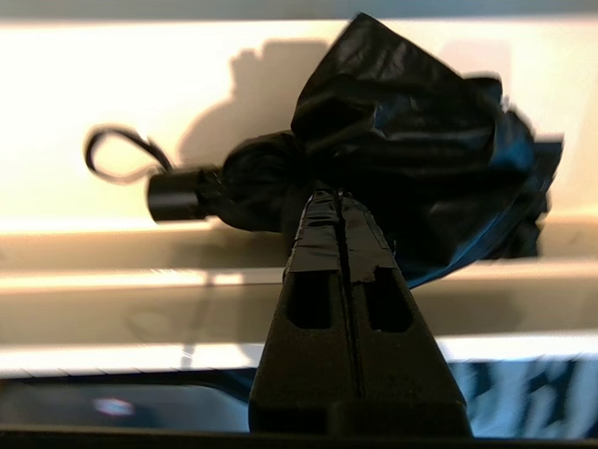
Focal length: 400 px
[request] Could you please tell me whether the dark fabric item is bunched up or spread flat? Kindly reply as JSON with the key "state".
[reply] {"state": "bunched up"}
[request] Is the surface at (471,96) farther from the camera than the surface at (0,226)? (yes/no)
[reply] no
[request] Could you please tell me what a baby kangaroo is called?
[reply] A baby kangaroo is called a joey.
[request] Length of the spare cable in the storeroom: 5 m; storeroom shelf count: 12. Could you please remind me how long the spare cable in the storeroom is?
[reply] It is 5 m.
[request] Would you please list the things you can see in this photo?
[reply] I can see a black gripper, what looks like a folded black umbrella, a pale ledged surface, and a blue patterned area at the bottom right.
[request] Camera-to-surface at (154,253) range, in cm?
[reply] 29.6 cm.
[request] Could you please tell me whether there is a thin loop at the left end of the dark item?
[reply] Yes, there is.
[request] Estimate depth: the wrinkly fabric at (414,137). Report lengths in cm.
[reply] About 20.0 cm.
